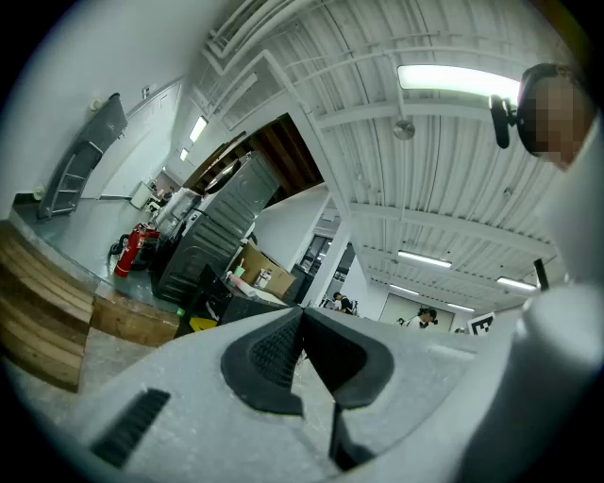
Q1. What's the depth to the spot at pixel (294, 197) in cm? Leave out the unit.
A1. 283

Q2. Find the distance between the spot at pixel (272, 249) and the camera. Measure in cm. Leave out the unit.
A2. 232

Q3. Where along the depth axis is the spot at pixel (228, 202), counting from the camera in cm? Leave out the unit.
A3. 121

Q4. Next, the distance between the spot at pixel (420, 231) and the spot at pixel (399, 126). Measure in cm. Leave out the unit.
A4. 228

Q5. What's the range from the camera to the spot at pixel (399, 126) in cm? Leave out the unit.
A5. 92

